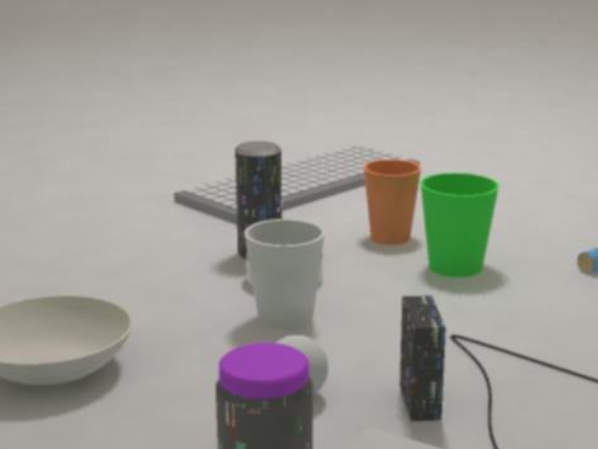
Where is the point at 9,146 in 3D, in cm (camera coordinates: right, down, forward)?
(-44.9, -12.2, 176.7)

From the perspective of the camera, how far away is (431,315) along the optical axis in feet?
3.051

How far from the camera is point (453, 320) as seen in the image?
113.2cm

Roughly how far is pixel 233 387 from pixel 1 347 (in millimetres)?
346

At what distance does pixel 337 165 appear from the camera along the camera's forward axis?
1610 millimetres

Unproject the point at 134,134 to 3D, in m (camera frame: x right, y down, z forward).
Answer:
(-0.267, -0.147, 1.835)

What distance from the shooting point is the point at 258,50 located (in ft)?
8.337

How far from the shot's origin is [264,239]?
1.141 m

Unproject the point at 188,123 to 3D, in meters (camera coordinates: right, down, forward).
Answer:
(-0.188, -0.173, 1.908)

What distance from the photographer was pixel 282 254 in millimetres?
1076

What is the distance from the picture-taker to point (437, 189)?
50.26 inches

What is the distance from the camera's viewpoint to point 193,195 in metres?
1.484

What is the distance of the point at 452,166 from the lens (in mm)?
1664
